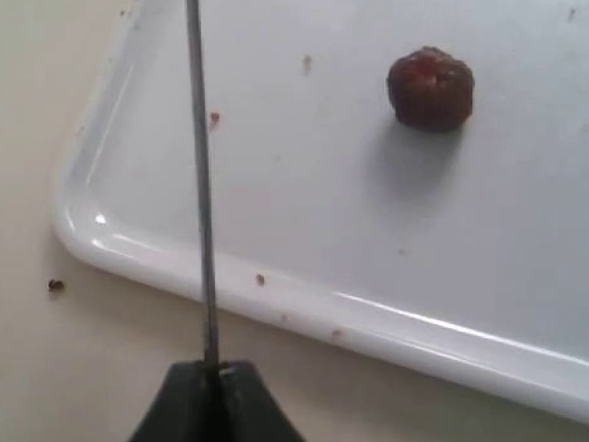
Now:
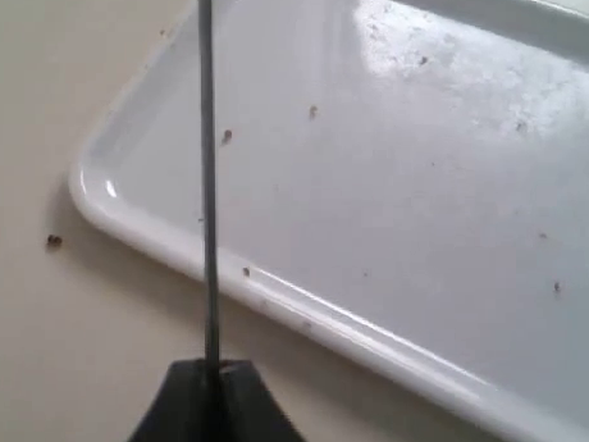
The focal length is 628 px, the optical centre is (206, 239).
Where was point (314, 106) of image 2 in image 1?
[308, 57]
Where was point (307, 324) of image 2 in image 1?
[338, 332]
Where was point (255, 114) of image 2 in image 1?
[242, 85]
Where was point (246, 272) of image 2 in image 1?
[260, 280]
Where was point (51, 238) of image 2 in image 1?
[52, 284]
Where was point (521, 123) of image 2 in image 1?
[575, 8]
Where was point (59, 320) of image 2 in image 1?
[73, 376]
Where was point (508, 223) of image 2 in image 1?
[579, 147]
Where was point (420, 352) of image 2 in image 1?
[487, 340]
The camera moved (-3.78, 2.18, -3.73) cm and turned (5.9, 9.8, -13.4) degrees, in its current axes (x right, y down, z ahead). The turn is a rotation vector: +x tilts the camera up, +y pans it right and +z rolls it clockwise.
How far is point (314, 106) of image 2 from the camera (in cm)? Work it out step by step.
Match in image 1: (308, 57)
Lens distortion: small
Corrected for the turn = (308, 57) rotated by (-5.9, -9.8, 13.4) degrees = (230, 142)
Parallax in x = 230 - 314 = -84 px
Pixels from centre = 230 - 206 = 24 px
Depth = (focal length * move right - pixels from centre * move ahead) / parallax = (628 * (-3.78) - 24 * (-3.73)) / (-84) = (-2373.84 - (-89.52)) / (-84) = -2284.32 / (-84) = 27.2 cm
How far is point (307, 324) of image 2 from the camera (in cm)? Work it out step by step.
Match in image 1: (338, 332)
Lens distortion: small
Corrected for the turn = (338, 332) rotated by (-5.9, -9.8, 13.4) degrees = (199, 413)
Parallax in x = 199 - 307 = -108 px
Pixels from centre = 199 - 206 = -7 px
Depth = (focal length * move right - pixels from centre * move ahead) / parallax = (628 * (-3.78) - (-7) * (-3.73)) / (-108) = (-2373.84 - 26.11) / (-108) = -2399.95 / (-108) = 22.2 cm
